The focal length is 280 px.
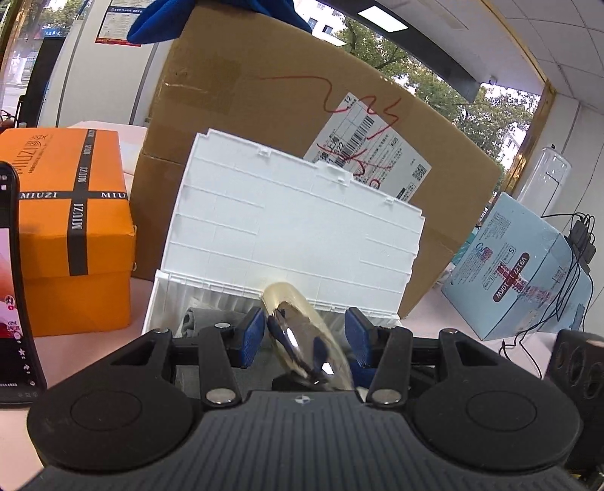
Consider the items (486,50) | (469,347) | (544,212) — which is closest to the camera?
(469,347)

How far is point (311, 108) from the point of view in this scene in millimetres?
218

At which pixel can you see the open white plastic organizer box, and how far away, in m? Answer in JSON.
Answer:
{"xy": [286, 241], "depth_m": 0.199}

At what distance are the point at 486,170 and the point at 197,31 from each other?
0.355 m

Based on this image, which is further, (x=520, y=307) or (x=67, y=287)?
(x=520, y=307)

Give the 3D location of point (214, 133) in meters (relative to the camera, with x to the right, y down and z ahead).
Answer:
(-0.057, -0.073, 0.167)

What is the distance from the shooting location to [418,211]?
0.785 feet

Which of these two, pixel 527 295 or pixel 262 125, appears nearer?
pixel 262 125

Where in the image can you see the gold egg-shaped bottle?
(305, 340)

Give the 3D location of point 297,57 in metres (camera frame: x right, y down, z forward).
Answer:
(-0.005, -0.152, 0.193)

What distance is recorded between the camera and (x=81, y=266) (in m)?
0.150

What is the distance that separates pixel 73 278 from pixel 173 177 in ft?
0.386

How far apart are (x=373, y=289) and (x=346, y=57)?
0.202 meters

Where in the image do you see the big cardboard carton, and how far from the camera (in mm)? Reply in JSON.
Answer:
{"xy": [264, 94], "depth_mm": 203}

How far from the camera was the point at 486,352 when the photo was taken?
75 mm

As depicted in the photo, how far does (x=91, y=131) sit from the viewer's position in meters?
0.295

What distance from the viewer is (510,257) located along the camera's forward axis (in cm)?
45.5

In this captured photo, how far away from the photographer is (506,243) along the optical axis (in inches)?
18.36

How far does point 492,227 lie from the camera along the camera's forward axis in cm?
50.7

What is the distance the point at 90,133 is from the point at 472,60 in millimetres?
4241
